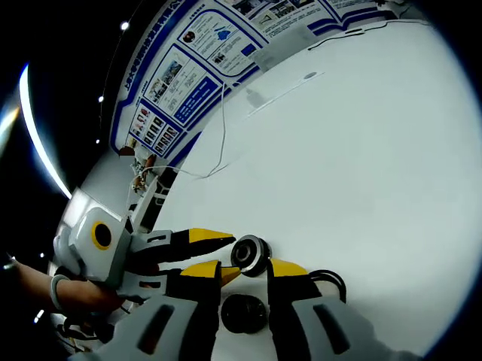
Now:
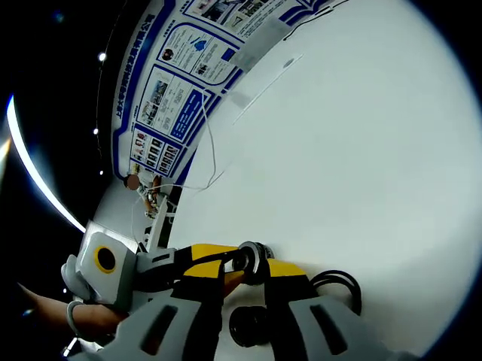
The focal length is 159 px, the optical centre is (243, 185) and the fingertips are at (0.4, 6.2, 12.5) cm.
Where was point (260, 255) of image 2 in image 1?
[262, 249]
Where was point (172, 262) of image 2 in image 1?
[168, 243]
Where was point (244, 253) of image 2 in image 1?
[246, 244]
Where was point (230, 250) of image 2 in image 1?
[225, 236]
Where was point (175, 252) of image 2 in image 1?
[172, 234]
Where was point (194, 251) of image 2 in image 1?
[192, 235]
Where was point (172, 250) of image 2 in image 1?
[169, 231]
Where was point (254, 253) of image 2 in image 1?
[256, 246]
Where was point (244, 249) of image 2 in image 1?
[246, 241]
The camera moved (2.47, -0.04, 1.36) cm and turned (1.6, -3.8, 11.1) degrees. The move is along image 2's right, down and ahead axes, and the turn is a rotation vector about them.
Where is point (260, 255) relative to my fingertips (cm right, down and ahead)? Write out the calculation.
Same point in image 1: (262, 249)
Lens distortion: small
Corrected for the turn = (262, 249) rotated by (-1.6, 3.8, -11.1) degrees = (286, 249)
Parallax in x = 286 - 260 = 26 px
Pixels from centre = 286 - 243 = 43 px
Depth = (focal length · move right - pixels from centre · move ahead) / parallax = (159 · 2.47 - 43 · 1.36) / 26 = (392.73 - 58.48) / 26 = 334.25 / 26 = 12.9 cm
Right of the camera ≈ 1.4 cm
Down from the camera ≈ 6.1 cm
From the fingertips = (right, down, depth) - fingertips = (1.4, 6.1, 12.9) - (0.4, 6.2, 12.5) = (1.0, -0.1, 0.4) cm
Between the fingers? yes
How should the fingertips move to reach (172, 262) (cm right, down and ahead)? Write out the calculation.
Same point in image 1: (168, 243)
Lens distortion: too large to triangulate
Depth ≈ 13.8 cm
Right of the camera ≈ -7.4 cm
Down from the camera ≈ 7.9 cm
From the fingertips = (right, down, depth) - fingertips = (-7.4, 7.9, 13.8) - (0.4, 6.2, 12.5) = (-7.8, 1.7, 1.3) cm
Between the fingers? no
